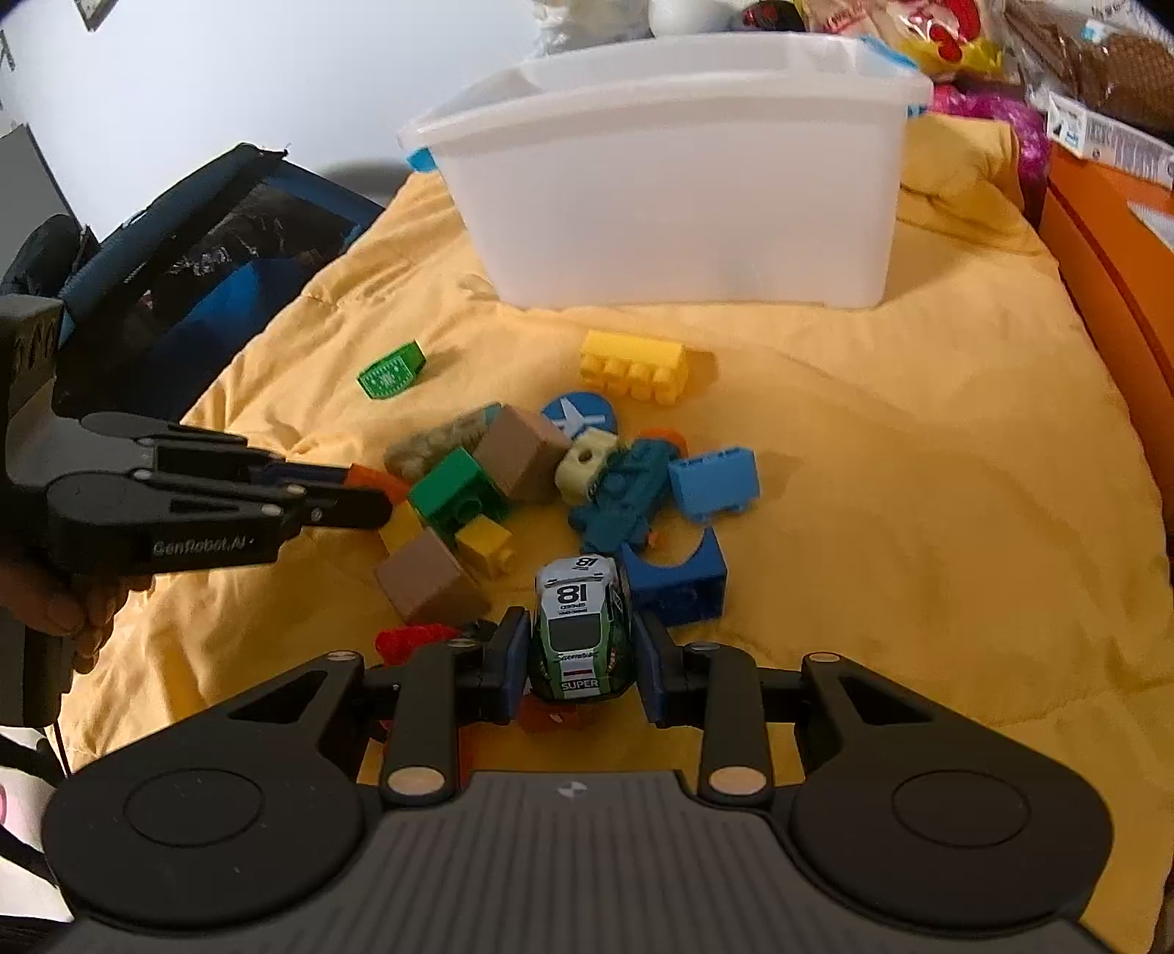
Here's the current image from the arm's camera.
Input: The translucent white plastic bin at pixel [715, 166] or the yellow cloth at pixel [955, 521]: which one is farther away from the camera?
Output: The translucent white plastic bin.
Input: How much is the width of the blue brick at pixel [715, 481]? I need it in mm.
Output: 23 millimeters.
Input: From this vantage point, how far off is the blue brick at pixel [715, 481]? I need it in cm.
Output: 20.8 centimeters.
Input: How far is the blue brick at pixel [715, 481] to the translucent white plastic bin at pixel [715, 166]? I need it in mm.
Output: 154 millimeters.
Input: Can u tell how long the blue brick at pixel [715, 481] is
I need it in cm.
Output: 3.4 centimeters.
